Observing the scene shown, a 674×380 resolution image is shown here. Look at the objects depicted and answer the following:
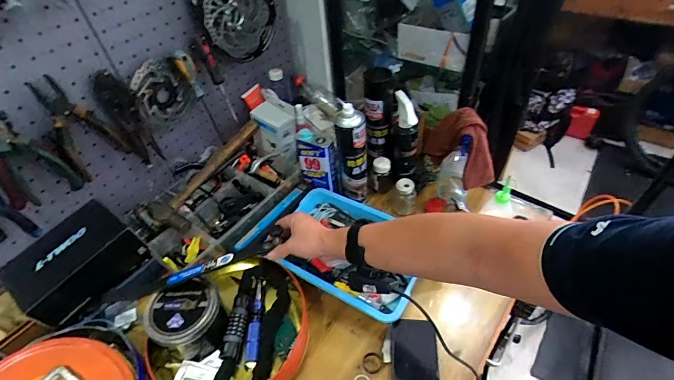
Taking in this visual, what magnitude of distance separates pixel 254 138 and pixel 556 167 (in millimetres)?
2130

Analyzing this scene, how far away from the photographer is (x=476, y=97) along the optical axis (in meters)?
1.232

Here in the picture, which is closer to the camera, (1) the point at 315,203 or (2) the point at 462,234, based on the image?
(2) the point at 462,234

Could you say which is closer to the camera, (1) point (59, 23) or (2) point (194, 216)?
(1) point (59, 23)

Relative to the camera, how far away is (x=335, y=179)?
2.855ft

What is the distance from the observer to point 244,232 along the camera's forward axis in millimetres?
839

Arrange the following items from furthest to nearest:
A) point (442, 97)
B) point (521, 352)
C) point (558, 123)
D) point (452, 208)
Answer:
point (558, 123) > point (521, 352) > point (442, 97) > point (452, 208)

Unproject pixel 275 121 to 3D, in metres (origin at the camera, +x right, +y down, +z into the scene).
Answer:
(-0.153, -0.170, 0.906)

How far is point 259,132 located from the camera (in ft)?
3.097

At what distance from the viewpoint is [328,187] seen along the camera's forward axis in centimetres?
89.1

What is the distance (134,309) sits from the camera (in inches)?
29.08

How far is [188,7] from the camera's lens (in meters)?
0.740

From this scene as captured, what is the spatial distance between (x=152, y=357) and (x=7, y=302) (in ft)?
0.873

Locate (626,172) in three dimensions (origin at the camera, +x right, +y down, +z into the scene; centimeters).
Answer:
(164.8, -10.2, 206.3)

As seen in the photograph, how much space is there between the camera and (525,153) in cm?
227.9

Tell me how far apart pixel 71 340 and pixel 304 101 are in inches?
29.50

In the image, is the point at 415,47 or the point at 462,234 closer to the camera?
the point at 462,234

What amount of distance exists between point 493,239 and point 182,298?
1.781ft

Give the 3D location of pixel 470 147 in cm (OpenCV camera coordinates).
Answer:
(27.8, -8.8, 75.7)

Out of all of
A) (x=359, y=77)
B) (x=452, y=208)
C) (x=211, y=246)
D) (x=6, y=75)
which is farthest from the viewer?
(x=359, y=77)

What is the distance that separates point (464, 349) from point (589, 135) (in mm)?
2361

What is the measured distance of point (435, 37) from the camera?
2.633ft

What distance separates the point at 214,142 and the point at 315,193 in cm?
30.2
